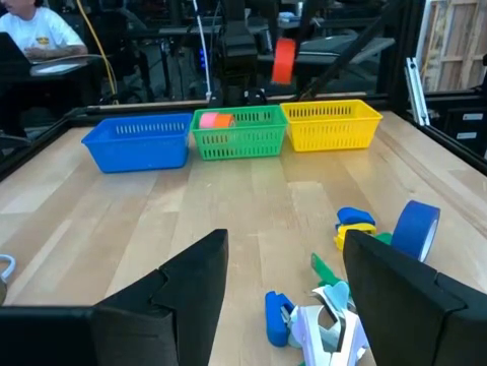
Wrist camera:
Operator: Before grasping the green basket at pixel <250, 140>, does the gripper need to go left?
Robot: yes
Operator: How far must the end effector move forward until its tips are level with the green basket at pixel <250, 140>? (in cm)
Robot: 40.4 cm.
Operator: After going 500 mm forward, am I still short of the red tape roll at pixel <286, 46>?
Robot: no
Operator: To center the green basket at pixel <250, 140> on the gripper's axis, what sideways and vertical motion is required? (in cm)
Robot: The in-plane displacement from the gripper axis to the green basket at pixel <250, 140> amounts to 1.8 cm left and 5.2 cm down.
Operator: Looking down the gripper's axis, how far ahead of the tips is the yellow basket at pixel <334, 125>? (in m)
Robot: Roughly 0.423 m ahead of the tips.
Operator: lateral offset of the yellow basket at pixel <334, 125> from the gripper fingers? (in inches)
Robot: Roughly 4.5 in right for the yellow basket at pixel <334, 125>.
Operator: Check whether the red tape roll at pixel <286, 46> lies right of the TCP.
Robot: yes
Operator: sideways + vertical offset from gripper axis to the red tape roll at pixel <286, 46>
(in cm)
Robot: To line the gripper up with the red tape roll at pixel <286, 46> in its own frame, it should move 3.2 cm right and 8.2 cm up.
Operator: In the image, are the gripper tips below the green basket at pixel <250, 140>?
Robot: Yes.
